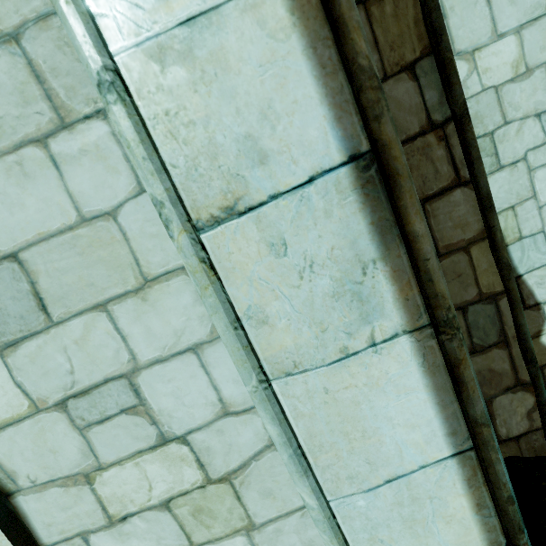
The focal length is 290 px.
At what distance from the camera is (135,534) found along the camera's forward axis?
147 cm

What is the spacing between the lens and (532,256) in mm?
2625

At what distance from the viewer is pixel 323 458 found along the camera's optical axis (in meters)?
1.01

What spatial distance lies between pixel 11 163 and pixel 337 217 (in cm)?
126

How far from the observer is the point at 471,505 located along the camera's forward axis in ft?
3.47

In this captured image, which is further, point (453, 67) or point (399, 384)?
point (453, 67)

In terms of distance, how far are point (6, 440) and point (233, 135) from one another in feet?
5.60

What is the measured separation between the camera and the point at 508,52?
2.32 m

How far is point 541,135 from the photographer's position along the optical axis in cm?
243

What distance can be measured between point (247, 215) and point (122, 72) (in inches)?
19.7

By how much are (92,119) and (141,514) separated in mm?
1818

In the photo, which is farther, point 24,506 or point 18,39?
point 24,506

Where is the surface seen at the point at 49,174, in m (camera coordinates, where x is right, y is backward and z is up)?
(-0.87, -1.15, 0.39)

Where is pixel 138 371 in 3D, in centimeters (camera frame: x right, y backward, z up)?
(-60, -130, -44)

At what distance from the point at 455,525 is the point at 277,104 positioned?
161cm

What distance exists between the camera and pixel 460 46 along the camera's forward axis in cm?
231

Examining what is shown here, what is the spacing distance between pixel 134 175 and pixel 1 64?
1.91 feet

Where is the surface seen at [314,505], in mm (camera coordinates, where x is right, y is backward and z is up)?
(148, -1010, -819)

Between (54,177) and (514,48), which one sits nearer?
(54,177)

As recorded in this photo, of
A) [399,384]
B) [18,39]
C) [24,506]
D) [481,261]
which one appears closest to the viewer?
[399,384]

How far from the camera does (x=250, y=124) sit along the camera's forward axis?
2.67 feet

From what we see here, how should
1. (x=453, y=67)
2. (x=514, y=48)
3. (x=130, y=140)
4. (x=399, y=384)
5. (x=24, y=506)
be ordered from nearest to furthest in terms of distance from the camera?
1. (x=130, y=140)
2. (x=399, y=384)
3. (x=24, y=506)
4. (x=453, y=67)
5. (x=514, y=48)

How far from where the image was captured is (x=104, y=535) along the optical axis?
4.81 feet
